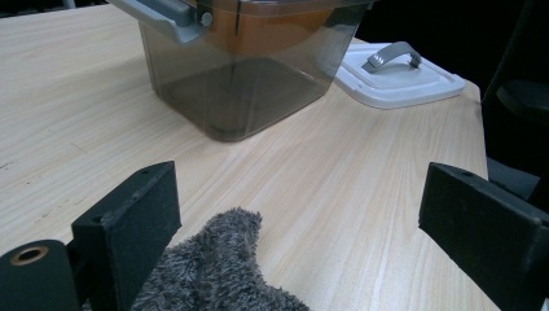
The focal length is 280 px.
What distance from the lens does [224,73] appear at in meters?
0.213

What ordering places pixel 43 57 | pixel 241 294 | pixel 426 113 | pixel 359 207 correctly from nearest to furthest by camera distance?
pixel 241 294 → pixel 359 207 → pixel 43 57 → pixel 426 113

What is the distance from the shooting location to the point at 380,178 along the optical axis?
26.8cm

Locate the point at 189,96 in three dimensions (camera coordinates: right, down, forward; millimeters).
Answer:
(-76, -53, 252)

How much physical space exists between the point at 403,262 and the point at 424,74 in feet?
1.160

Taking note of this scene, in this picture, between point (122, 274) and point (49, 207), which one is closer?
point (122, 274)

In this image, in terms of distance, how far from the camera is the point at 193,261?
0.494ft

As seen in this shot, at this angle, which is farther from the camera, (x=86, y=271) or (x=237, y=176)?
(x=237, y=176)

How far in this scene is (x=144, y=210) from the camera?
0.239 ft

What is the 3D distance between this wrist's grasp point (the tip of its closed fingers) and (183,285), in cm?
8.1

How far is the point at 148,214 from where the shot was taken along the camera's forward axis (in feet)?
0.245

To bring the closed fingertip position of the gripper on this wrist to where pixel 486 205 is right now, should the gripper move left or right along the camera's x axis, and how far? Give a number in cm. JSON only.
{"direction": "right", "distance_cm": 4.2}

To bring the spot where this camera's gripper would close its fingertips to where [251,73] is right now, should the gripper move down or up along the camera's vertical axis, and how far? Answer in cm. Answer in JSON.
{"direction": "up", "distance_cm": 7.1}

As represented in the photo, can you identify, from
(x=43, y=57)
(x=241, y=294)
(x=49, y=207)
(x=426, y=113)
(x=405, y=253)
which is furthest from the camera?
(x=426, y=113)

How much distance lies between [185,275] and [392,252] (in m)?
0.149

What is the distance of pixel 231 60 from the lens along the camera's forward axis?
20.3cm

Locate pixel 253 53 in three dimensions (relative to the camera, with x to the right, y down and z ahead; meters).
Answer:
(-0.016, -0.074, 0.205)

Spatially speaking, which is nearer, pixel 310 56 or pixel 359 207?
pixel 359 207

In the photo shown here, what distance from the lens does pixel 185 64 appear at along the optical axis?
23.3 centimetres

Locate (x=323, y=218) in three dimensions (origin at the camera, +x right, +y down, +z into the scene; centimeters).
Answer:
(3.8, 4.9, 22.0)

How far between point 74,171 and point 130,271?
182 mm

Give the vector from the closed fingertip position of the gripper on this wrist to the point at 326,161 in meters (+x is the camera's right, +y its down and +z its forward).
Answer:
(0.041, -0.002, 0.158)

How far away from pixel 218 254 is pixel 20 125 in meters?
0.216

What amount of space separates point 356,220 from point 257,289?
0.120m

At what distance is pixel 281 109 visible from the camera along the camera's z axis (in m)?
0.290

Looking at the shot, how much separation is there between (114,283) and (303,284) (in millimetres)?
139

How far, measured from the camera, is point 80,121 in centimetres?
24.8
